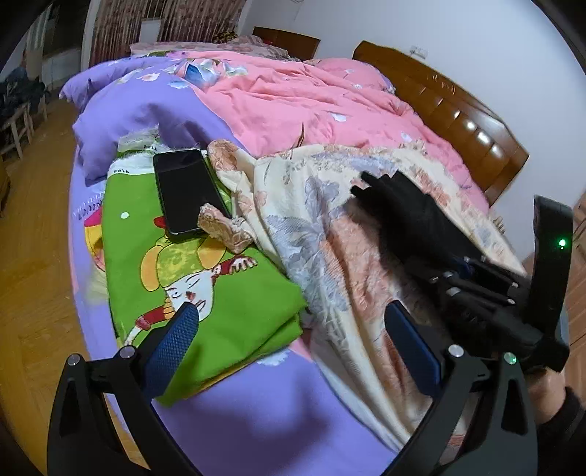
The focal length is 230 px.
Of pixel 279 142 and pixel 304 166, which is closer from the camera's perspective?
pixel 304 166

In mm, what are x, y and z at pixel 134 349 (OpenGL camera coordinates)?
(-60, -41, -63)

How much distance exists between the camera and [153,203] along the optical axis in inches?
9.72

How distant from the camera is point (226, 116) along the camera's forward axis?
0.37 meters

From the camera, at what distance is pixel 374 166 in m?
0.32

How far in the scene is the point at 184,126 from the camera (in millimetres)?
303

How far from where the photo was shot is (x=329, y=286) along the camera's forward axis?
203mm

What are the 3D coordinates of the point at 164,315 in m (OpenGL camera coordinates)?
(-0.115, -0.066, -0.172)

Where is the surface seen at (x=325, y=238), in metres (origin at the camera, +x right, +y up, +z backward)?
(0.032, 0.003, -0.220)

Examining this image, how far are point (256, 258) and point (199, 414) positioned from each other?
170 millimetres

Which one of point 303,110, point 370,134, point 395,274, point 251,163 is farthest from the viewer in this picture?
point 370,134

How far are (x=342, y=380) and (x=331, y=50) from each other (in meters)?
2.81

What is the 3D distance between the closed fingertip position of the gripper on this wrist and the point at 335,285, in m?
0.08

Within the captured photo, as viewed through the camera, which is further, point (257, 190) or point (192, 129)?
point (192, 129)

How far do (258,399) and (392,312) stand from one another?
17.0 centimetres

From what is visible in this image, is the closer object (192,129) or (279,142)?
(192,129)

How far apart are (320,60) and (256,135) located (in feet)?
4.83

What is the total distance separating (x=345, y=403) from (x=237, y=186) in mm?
288

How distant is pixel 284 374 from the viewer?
0.21 m

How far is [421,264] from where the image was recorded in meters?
0.19

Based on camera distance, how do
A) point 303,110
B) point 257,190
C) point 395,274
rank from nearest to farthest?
1. point 395,274
2. point 257,190
3. point 303,110

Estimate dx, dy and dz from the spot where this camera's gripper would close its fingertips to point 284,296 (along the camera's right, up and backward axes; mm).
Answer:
(-7, -13, -60)

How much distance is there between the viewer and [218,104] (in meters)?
0.36

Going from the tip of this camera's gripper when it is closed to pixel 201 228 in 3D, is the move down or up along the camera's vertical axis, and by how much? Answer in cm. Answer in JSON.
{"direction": "up", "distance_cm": 4.9}

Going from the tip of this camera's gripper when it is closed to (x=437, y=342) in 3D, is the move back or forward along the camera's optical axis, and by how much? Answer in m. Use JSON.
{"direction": "back", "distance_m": 0.062}

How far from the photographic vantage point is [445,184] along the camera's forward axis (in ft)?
1.55

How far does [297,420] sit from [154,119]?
0.45 meters
